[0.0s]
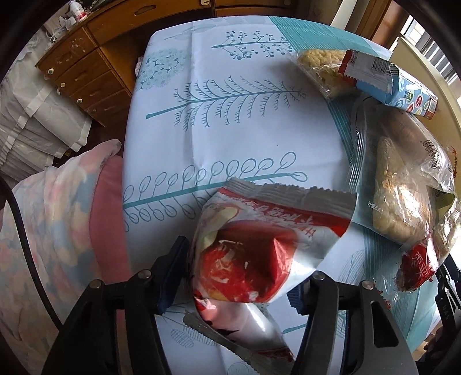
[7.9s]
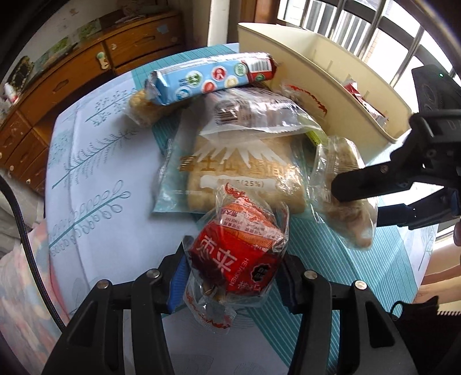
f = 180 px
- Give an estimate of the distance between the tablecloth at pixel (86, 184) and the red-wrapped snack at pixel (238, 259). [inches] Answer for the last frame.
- approx. 8.1 inches
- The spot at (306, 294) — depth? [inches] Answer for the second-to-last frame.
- approx. 2.7 inches
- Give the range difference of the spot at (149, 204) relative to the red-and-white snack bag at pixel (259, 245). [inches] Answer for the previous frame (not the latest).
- approx. 2.9 inches
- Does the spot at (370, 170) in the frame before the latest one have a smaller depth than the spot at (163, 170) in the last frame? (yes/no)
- yes
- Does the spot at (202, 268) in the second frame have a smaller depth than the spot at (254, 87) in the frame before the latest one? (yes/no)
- yes
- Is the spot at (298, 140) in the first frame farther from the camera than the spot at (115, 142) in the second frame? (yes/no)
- no
